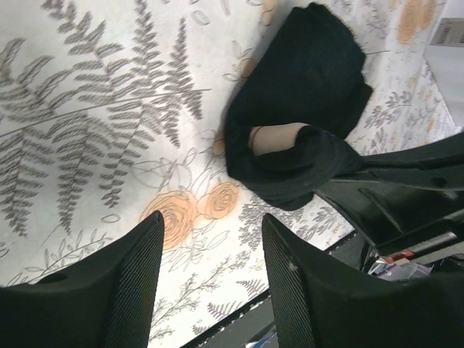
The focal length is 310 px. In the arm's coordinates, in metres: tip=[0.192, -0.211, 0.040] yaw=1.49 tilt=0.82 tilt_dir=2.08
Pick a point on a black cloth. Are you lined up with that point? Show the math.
Black cloth: at (305, 87)
Spot straight below the gripper: (172, 190)
Error right in the image ≈ 0.087 m
Error up in the image ≈ 0.048 m
Image right, in the arm's axes = (cos(yaw), sin(yaw)) = (cos(1.49), sin(1.49)) = (0.081, 0.997)
Image up, in the arm's axes = (-sin(yaw), cos(yaw)) = (-0.997, 0.081)
Move = error right × image right + error up × image up = 0.087 × (0.081, 0.997) + 0.048 × (-0.997, 0.081) = (-0.041, 0.091) m
Target = tip + move = (0.192, -0.211) + (-0.041, 0.091) = (0.151, -0.120) m
Distance to move = √((-0.041)² + 0.091²) = 0.100 m
Lined up (within 0.02 m)? 0.100 ≥ 0.02, so no
